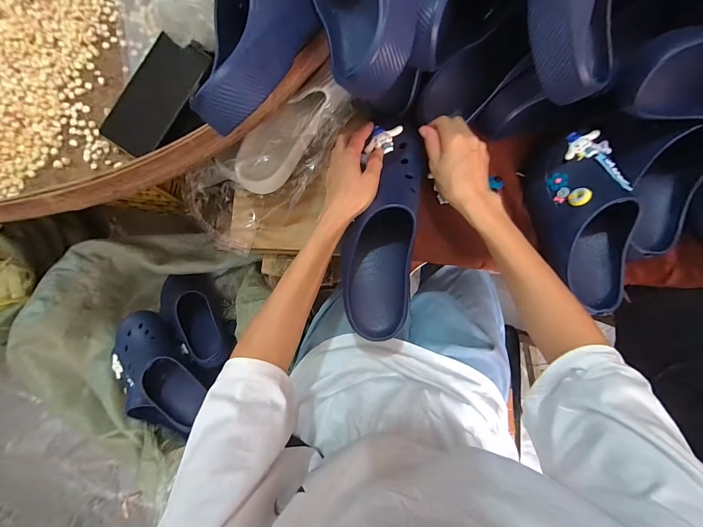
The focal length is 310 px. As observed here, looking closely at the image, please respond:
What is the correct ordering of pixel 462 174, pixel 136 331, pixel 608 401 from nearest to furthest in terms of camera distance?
1. pixel 608 401
2. pixel 462 174
3. pixel 136 331

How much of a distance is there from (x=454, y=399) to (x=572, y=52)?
0.471 meters

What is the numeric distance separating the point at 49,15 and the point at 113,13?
8.6cm

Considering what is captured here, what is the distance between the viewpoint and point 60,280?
2.451 ft

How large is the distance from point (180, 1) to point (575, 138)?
0.529 meters

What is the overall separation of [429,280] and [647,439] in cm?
40.2

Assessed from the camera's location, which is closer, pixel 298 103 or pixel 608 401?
pixel 608 401

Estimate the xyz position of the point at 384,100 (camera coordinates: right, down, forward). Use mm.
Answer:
(48, -240, 449)

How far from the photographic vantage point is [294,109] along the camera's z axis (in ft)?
1.373

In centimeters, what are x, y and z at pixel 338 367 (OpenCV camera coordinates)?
(-2.1, 17.2, 50.5)

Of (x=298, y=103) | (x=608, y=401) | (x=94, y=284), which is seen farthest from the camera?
(x=94, y=284)

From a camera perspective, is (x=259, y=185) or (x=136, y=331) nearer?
(x=259, y=185)

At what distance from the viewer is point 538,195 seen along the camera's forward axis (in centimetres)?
45.6

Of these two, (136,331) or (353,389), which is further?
(136,331)

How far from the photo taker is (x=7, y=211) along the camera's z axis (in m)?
0.370

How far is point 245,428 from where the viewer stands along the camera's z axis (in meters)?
0.273

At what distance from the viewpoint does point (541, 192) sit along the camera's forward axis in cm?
45.1

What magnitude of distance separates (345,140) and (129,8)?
42.4 cm

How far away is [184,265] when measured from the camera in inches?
29.59

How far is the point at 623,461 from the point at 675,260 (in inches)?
15.59

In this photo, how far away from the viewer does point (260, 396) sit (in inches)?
12.23

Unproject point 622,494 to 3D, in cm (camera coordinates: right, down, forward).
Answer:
(20.6, 17.5, 23.3)

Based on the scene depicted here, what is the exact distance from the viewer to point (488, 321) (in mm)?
561
